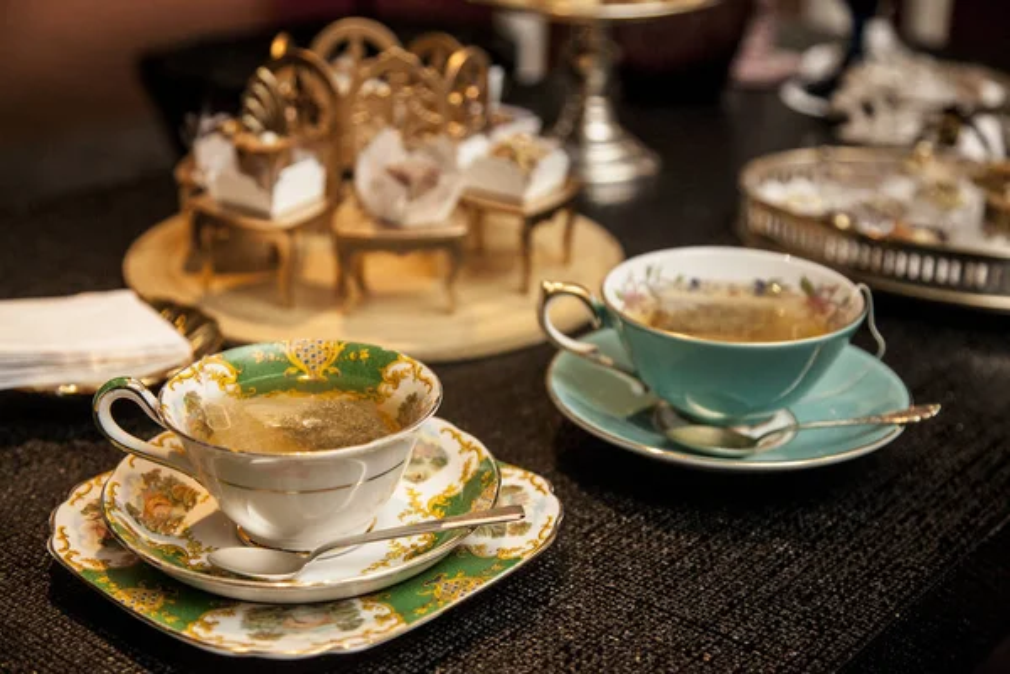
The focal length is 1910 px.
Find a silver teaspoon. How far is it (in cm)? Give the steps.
Pixel: (298, 560)
Edge pixels: (217, 567), (524, 513)
Span in pixels = sqrt((524 - 217)**2 + (567 - 513)**2) = 312 px
Real span ~ 10.4 cm
Depth = focal length * real span / span in pixels = 1910 * 10.4 / 312 = 63.7 cm
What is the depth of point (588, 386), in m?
0.804
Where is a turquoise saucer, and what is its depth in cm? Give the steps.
Pixel: (793, 454)
Edge pixels: (554, 403), (901, 430)
Span in pixels = sqrt((901 - 554)**2 + (430 - 403)**2) = 348 px
Real span ~ 14.3 cm
Depth = focal length * real span / span in pixels = 1910 * 14.3 / 348 = 78.5 cm
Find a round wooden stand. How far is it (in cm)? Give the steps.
Pixel: (389, 295)
Edge pixels: (127, 282), (595, 288)
Span in pixels = sqrt((595 - 127)**2 + (288 - 282)**2) = 468 px
Real span ~ 23.1 cm
Depth = focal length * real span / span in pixels = 1910 * 23.1 / 468 = 94.3 cm
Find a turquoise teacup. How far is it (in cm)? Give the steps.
Pixel: (707, 359)
Edge pixels: (542, 322), (882, 342)
Span in pixels = sqrt((882 - 542)**2 + (342 - 322)**2) = 341 px
Real span ~ 13.3 cm
Depth = focal length * real span / span in pixels = 1910 * 13.3 / 341 = 74.5 cm
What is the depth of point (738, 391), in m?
0.737
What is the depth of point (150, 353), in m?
0.803
